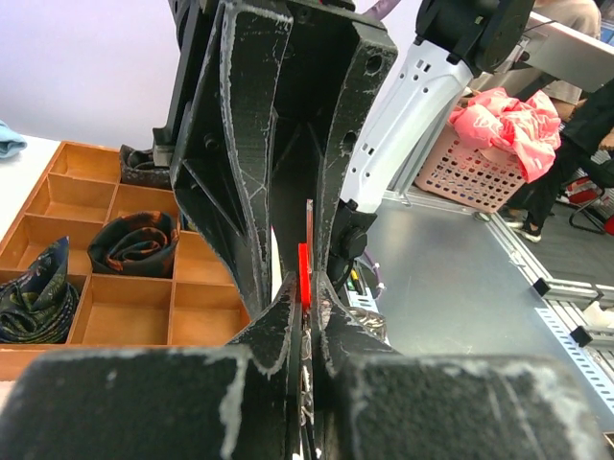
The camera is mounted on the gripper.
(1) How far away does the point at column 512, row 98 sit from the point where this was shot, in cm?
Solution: 85.7 cm.
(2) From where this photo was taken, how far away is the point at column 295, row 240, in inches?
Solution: 6.9 in.
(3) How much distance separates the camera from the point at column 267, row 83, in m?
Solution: 0.131 m.
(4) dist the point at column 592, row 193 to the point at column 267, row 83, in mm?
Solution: 3813 mm.
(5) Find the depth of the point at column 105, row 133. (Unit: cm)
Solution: 67.4 cm.
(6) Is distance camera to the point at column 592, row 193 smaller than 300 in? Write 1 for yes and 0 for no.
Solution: 1
